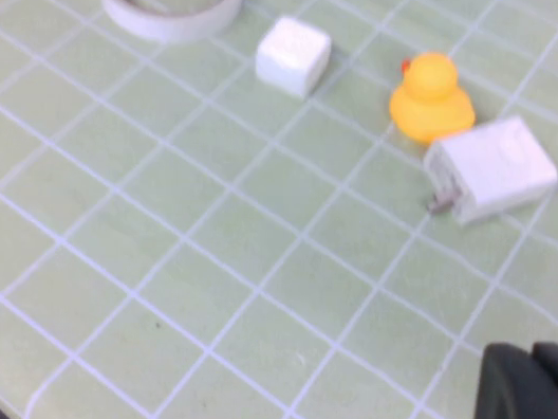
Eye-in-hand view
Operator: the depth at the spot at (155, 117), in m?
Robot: roughly 0.39 m
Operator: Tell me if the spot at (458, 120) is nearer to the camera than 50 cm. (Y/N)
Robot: Y
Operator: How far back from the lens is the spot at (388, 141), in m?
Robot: roughly 0.40 m
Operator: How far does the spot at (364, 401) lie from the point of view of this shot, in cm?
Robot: roughly 32 cm
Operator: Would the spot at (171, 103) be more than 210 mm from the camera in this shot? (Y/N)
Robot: Y
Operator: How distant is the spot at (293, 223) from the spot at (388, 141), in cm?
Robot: roughly 9 cm
